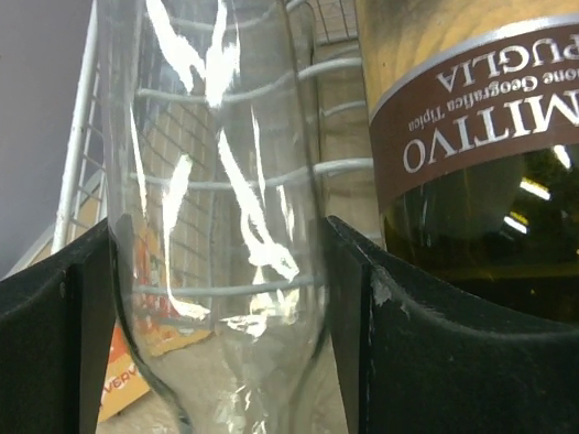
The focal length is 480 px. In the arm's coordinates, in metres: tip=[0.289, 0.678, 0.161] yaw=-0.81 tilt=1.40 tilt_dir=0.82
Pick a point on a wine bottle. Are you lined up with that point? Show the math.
Wine bottle: at (521, 31)
Going straight down, the gripper lands at: (221, 226)
Error right in the picture ≈ 0.082 m
Error up in the picture ≈ 0.015 m
Picture right, in the arm's axes = (cos(yaw), sin(yaw)) = (cos(-0.81), sin(-0.81)) = (0.689, -0.724)
Picture up, in the arm's axes = (-sin(yaw), cos(yaw)) = (0.724, 0.689)
Move = error right * picture right + error up * picture up = 0.082 * (0.689, -0.724) + 0.015 * (0.724, 0.689) = (0.067, -0.049) m
Target = tip + move = (0.289, 0.678) + (0.067, -0.049) = (0.356, 0.629) m
Length of the move = sqrt(0.067^2 + (-0.049)^2) = 0.083 m
Lined up (within 0.02 m)? 0.083 >= 0.02, so no
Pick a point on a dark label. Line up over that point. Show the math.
Dark label: at (566, 78)
Going straight down, the gripper lands at: (221, 226)
Error right in the picture ≈ 0.088 m
Error up in the picture ≈ 0.004 m
Picture right, in the arm's axes = (cos(yaw), sin(yaw)) = (cos(-0.81), sin(-0.81)) = (0.689, -0.724)
Picture up, in the arm's axes = (-sin(yaw), cos(yaw)) = (0.724, 0.689)
Move = error right * picture right + error up * picture up = 0.088 * (0.689, -0.724) + 0.004 * (0.724, 0.689) = (0.064, -0.061) m
Target = tip + move = (0.289, 0.678) + (0.064, -0.061) = (0.353, 0.617) m
Length of the move = sqrt(0.064^2 + (-0.061)^2) = 0.088 m
Lined up already (within 0.02 m)? 0.088 >= 0.02, so no
